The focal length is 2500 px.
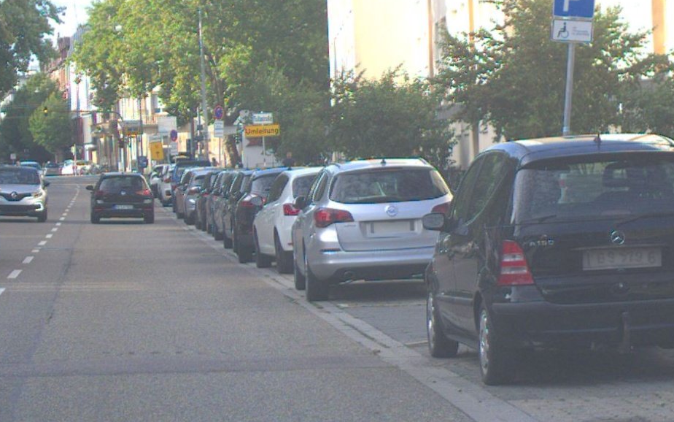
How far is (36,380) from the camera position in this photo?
17752 millimetres

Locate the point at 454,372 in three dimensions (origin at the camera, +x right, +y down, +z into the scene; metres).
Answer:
(0.84, 1.15, 18.04)

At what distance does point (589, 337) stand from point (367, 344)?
5242mm

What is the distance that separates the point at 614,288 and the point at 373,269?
1042cm

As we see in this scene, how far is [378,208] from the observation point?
2620 centimetres

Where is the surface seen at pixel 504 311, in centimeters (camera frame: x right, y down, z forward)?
(106, 63, 1584)

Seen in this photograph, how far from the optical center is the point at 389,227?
2606 centimetres

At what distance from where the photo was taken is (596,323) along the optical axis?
1577cm

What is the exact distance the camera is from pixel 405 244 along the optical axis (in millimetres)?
26132

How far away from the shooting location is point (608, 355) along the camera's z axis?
15815mm

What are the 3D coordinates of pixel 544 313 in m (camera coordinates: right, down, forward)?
(1.29, 0.63, 15.69)

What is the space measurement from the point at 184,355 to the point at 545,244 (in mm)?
4974

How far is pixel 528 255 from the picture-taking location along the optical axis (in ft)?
51.6

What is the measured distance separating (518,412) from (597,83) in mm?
36555

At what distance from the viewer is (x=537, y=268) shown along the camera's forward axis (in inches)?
620

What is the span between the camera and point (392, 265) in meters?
26.1
